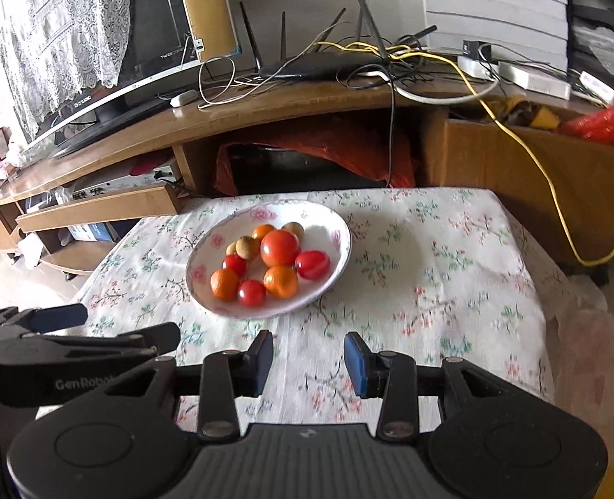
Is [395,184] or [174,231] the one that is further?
[395,184]

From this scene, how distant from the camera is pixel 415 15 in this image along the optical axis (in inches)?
21.15

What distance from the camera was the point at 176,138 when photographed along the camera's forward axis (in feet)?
1.35

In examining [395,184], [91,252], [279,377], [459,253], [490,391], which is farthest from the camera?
[91,252]

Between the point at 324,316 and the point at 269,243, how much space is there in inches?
3.67

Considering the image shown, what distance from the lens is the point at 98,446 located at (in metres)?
0.04

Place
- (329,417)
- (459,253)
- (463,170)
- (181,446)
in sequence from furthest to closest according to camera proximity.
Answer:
(463,170) > (459,253) > (329,417) > (181,446)

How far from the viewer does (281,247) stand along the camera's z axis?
312 millimetres

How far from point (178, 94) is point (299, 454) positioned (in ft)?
2.55

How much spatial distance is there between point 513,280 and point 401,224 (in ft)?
0.50

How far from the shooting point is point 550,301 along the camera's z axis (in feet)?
1.31

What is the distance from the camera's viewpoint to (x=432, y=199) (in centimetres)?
38.2

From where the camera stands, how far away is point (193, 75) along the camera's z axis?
743 millimetres

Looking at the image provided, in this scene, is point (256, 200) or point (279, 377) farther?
point (256, 200)

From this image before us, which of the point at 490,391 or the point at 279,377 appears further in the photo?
the point at 279,377

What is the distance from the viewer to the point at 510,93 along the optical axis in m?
0.34

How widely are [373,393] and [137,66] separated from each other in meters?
0.77

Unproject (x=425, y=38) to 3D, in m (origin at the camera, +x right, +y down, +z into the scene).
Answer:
(0.265, -0.481, 0.531)

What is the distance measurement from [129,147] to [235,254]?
0.932 ft

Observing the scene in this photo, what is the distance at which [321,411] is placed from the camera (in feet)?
0.72

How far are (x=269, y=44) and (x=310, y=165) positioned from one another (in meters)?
0.38

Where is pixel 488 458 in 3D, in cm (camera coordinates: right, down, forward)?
(3.5, 3.9, 4.0)

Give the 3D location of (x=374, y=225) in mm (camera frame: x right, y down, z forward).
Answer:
(83, -30, 371)
